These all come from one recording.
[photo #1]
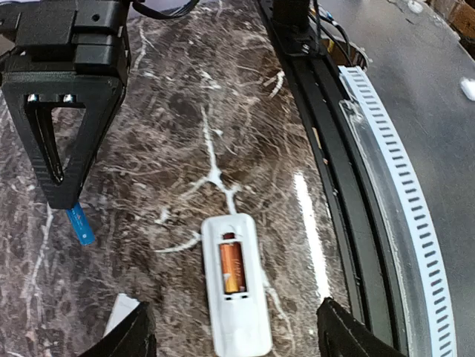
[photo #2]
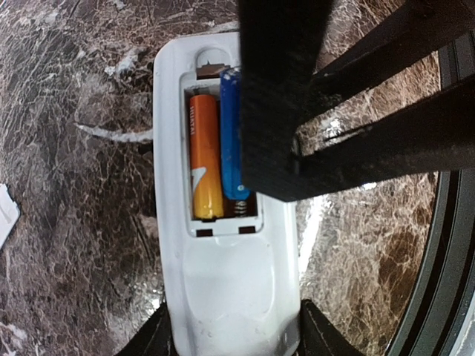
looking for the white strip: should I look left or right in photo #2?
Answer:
left
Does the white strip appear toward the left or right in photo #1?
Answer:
right
